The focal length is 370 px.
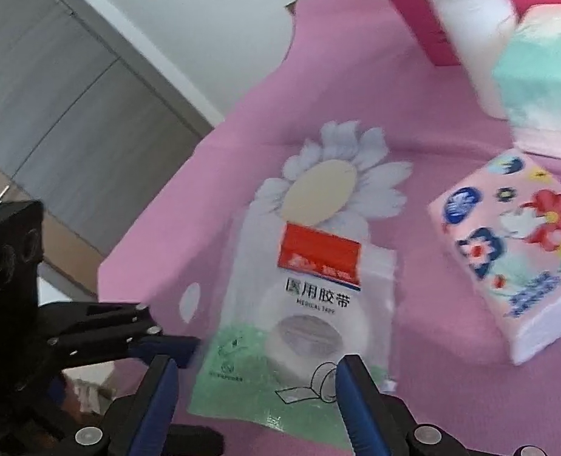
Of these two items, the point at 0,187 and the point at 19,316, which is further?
the point at 0,187

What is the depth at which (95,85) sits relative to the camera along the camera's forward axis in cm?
120.7

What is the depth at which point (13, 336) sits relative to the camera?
15.9 centimetres

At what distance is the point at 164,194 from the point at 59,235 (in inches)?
41.93

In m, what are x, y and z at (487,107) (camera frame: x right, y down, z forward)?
(0.124, -0.074, 0.191)

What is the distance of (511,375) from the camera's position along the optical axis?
10.7cm

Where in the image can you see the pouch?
[309,320]

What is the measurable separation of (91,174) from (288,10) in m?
1.012

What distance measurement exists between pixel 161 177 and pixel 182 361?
133.0 centimetres

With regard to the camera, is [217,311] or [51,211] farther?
[51,211]

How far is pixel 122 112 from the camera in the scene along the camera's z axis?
128.7 cm

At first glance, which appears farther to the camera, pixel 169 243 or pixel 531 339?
pixel 169 243

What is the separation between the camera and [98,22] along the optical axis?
1141 millimetres

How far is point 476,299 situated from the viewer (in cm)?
13.5

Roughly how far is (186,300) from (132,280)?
0.387 feet

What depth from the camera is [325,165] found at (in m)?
0.272

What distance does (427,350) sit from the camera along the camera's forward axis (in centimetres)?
13.5

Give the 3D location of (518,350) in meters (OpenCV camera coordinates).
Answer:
(0.080, 0.038, 0.102)
